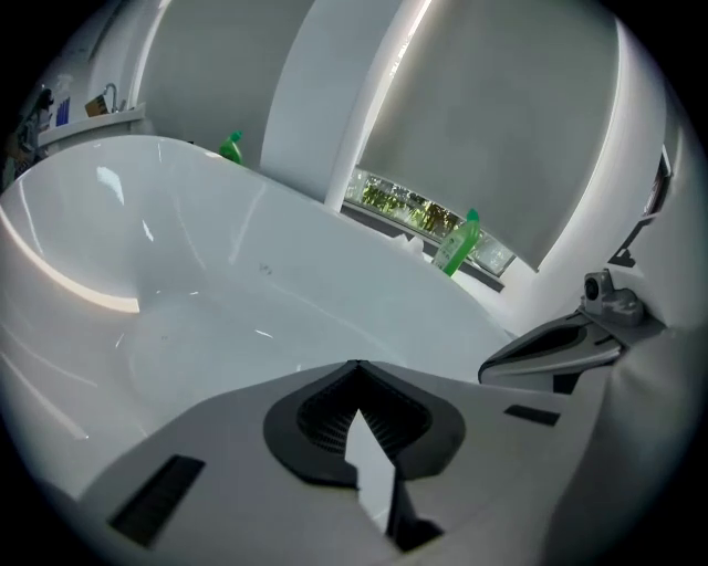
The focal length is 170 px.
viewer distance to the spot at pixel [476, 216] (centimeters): 34.7
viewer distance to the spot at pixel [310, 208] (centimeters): 31.2
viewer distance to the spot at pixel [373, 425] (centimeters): 8.4
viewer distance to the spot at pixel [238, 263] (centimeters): 40.8
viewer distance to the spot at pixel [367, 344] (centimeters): 41.8
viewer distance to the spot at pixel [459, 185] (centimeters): 40.6
